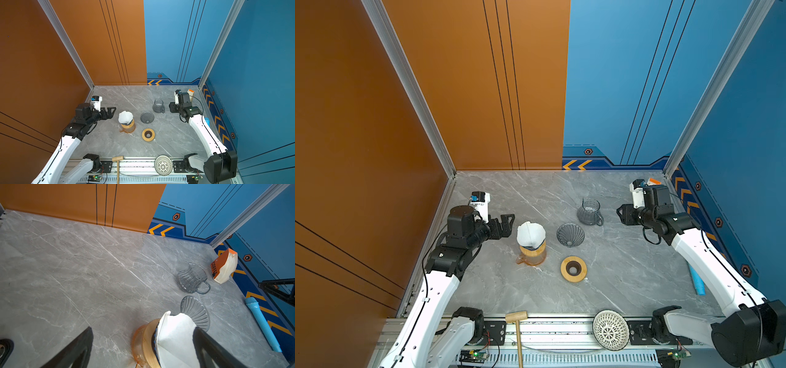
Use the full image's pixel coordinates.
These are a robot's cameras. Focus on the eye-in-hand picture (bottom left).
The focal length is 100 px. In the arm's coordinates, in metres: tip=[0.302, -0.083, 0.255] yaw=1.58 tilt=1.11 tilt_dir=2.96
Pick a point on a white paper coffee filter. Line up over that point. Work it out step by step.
White paper coffee filter: at (175, 337)
Where the gripper would land: (111, 346)
Error right in the image ≈ 0.116 m
Error up in the image ≈ 0.010 m
Image right, in the arm's axes = (cos(yaw), sin(yaw)) = (cos(1.58), sin(1.58)) = (-0.009, 1.000)
Image up, in the arm's axes = (-sin(yaw), cos(yaw)) = (-1.000, -0.009)
Move = error right × image right + error up × image up = 0.116 × (-0.009, 1.000) + 0.010 × (-1.000, -0.009) = (-0.011, 0.116) m
Goal = tip + move = (0.302, -0.083) + (-0.011, 0.116) = (0.291, 0.033) m
Length of the move = √((-0.011)² + 0.116²) = 0.117 m
Lined up before moving (within 0.02 m)? 0.117 ≥ 0.02, so no
